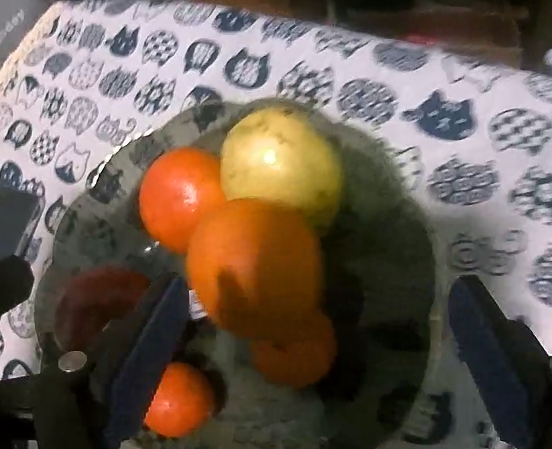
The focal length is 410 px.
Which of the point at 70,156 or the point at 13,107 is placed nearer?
the point at 70,156

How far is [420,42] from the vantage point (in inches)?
23.79

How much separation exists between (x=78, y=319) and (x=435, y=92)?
264 mm

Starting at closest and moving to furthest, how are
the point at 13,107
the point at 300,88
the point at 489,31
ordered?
the point at 300,88, the point at 13,107, the point at 489,31

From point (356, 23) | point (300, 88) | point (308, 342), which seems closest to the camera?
point (308, 342)

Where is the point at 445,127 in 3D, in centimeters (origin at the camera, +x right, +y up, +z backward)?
(11.0, 6.2, -24.7)

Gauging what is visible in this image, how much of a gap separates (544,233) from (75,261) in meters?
0.308

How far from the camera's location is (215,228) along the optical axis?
166mm

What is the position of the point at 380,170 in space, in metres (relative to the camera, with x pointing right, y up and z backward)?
(0.053, 0.027, -0.205)

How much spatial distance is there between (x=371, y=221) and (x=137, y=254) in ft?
0.563

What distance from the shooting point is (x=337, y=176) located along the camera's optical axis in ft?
0.678

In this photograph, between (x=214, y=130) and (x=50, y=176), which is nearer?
(x=214, y=130)

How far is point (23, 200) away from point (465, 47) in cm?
62.3

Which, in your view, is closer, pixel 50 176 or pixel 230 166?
pixel 230 166

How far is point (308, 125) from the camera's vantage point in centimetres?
20.1

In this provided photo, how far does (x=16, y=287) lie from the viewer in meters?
0.136

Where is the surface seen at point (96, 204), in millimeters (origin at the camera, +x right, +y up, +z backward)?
(-148, 13, -317)

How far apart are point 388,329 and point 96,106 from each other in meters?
0.318

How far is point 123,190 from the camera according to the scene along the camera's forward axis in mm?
314

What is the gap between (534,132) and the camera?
216 millimetres

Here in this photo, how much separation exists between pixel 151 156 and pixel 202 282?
0.169 metres

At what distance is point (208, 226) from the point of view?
169 millimetres

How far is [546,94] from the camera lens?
21.9 cm
